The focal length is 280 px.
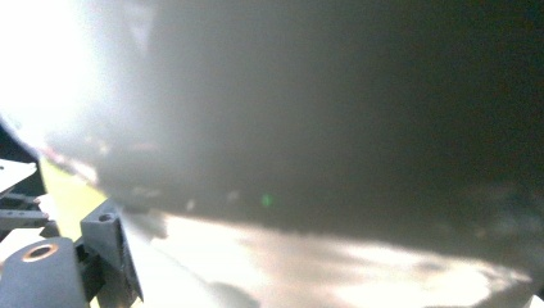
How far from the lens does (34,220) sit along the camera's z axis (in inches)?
11.64

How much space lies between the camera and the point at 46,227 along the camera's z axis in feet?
1.009

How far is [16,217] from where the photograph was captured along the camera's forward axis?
28.3 centimetres
